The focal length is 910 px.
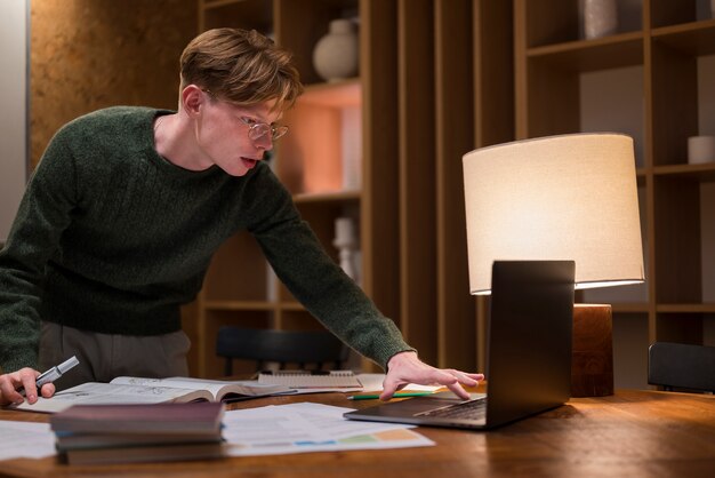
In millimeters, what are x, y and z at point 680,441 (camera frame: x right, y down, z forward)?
(431, 271, 1214)

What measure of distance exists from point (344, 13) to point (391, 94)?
2.16 ft

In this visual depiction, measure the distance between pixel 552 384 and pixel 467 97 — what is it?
1968mm

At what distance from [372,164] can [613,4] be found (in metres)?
0.99

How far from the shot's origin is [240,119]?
1737mm

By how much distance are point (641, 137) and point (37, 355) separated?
2.31m

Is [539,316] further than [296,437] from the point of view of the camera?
Yes

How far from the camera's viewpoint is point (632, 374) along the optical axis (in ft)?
10.5

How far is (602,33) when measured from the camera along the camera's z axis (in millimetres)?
2988

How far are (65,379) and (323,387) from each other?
57cm

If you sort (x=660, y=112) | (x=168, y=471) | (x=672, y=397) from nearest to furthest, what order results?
(x=168, y=471), (x=672, y=397), (x=660, y=112)

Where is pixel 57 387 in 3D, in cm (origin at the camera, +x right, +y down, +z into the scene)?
(-62, 31, 189)

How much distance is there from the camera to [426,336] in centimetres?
334

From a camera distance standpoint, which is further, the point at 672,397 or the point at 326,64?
the point at 326,64

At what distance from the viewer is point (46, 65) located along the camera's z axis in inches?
133

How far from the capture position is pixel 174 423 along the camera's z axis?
1046 millimetres

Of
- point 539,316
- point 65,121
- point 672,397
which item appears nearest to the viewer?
point 539,316

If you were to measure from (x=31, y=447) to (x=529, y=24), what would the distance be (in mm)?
2332

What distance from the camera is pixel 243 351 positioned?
2709 mm

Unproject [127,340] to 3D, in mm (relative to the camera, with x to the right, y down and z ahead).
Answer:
(-511, 224, 2018)

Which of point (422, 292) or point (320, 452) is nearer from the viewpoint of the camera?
point (320, 452)

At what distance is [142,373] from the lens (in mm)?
2025

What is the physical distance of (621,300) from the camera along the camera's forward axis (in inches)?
126
